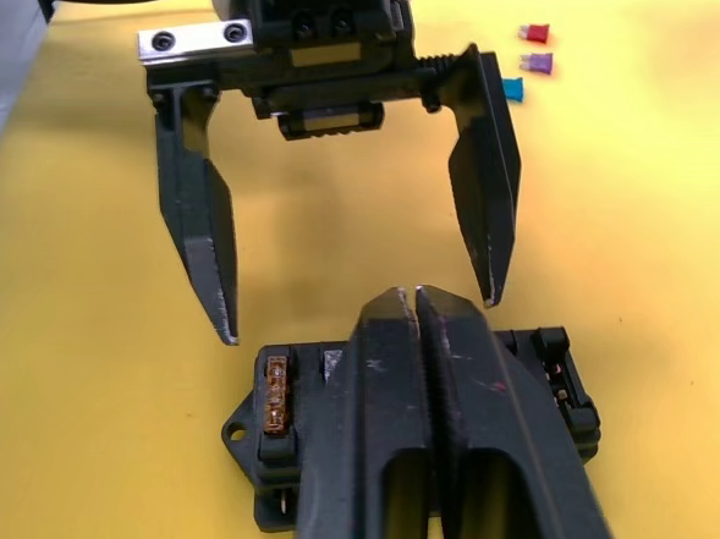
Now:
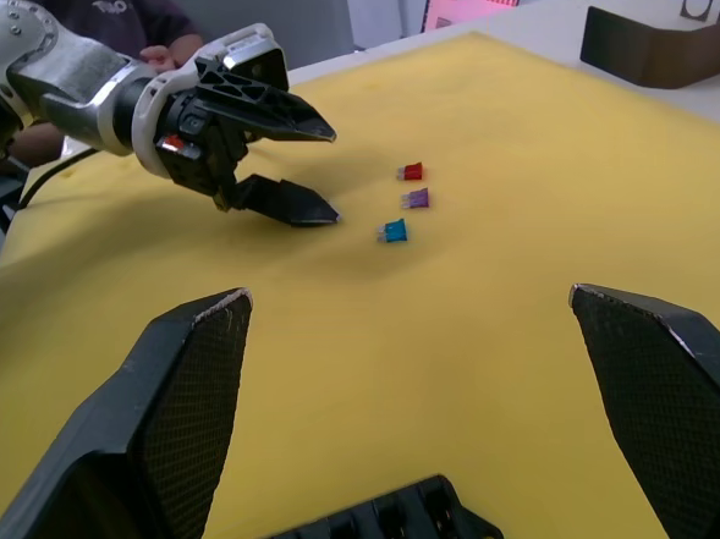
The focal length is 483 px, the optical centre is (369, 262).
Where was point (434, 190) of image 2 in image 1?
[559, 57]
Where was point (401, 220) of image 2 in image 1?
[520, 79]
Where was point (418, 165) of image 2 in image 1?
[545, 27]
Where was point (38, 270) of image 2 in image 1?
[106, 24]
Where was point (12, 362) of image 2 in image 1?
[79, 110]
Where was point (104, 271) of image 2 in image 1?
hidden
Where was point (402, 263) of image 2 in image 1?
[516, 123]
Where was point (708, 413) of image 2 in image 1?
on the gripper
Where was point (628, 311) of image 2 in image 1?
on the gripper
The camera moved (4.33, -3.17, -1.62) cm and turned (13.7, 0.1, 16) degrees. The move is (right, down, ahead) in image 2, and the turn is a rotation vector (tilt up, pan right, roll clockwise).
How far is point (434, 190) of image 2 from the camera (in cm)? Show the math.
In image 1: (559, 57)
Lens distortion: small
With the camera's turn undone = (559, 57) rotated by (-13.7, -0.1, -16) degrees = (500, 142)
Shift in x = 500 - 434 = 66 px
Pixels from centre = 500 - 369 = 131 px
Depth = (focal length · move right - pixels from centre · move ahead) / shift = (483 · 4.33 - 131 · (-1.62)) / 66 = (2091.39 - (-212.22)) / 66 = 2303.61 / 66 = 34.9 cm
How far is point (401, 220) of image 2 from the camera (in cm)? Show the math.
In image 1: (520, 79)
Lens distortion: small
With the camera's turn undone = (520, 79) rotated by (-13.7, -0.1, -16) degrees = (472, 170)
Shift in x = 472 - 401 = 71 px
Pixels from centre = 472 - 369 = 103 px
Depth = (focal length · move right - pixels from centre · move ahead) / shift = (483 · 4.33 - 103 · (-1.62)) / 71 = (2091.39 - (-166.86)) / 71 = 2258.25 / 71 = 31.8 cm
